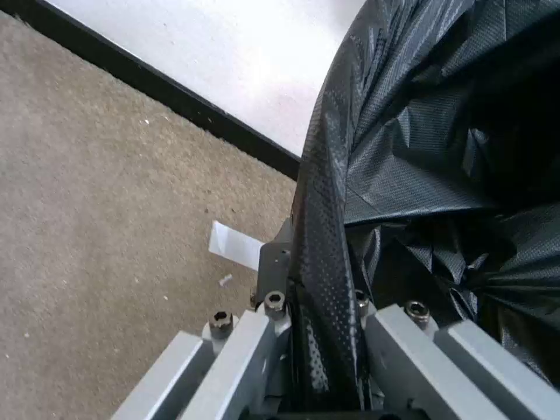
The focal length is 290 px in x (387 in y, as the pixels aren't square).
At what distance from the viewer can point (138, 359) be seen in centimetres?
40.7

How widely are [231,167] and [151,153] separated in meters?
0.162

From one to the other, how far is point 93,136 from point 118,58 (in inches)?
4.89

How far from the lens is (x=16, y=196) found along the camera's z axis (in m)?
0.404

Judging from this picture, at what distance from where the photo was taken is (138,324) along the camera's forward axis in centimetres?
42.3

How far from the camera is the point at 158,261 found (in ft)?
1.541

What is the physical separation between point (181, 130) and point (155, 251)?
0.684ft

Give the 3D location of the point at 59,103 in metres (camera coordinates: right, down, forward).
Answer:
(-0.376, -0.140, 0.481)

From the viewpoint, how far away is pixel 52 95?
18.91 inches

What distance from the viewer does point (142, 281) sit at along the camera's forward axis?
0.446 meters

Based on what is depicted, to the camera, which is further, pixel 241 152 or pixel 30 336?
pixel 241 152

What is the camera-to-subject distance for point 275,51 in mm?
499

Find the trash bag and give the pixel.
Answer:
(420, 146)

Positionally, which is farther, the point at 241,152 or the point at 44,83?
the point at 241,152

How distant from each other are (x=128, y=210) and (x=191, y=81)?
0.221 m

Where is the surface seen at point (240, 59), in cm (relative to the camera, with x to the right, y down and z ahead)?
(-7.0, -20.9, 51.5)

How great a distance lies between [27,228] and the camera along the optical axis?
39.7cm

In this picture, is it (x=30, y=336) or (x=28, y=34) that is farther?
(x=28, y=34)
